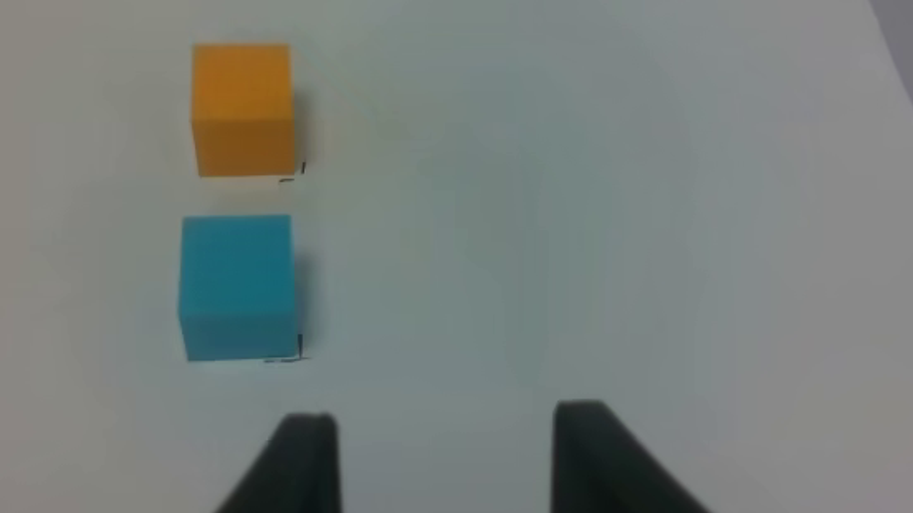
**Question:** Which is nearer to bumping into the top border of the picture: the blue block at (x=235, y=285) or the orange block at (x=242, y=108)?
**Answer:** the orange block

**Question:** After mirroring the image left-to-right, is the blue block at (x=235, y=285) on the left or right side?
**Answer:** right

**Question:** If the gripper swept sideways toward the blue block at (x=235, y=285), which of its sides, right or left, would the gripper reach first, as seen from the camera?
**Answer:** right

